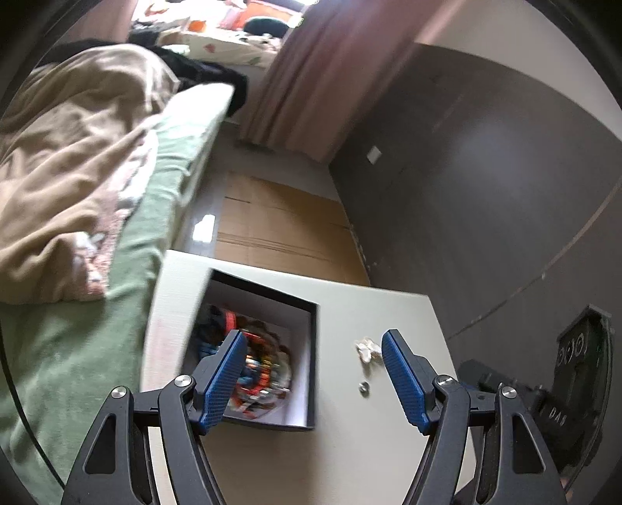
Prompt: Do you have the pale rectangular tabletop in sight? Return a boolean.
Response: True

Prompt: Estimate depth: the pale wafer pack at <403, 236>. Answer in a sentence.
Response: I don't see the pale wafer pack anywhere in the frame.

Prompt: Which one is more distant from the lens: the point at <409, 331> or the point at <364, 133>? Answer in a sentence.
Response: That's the point at <364, 133>.

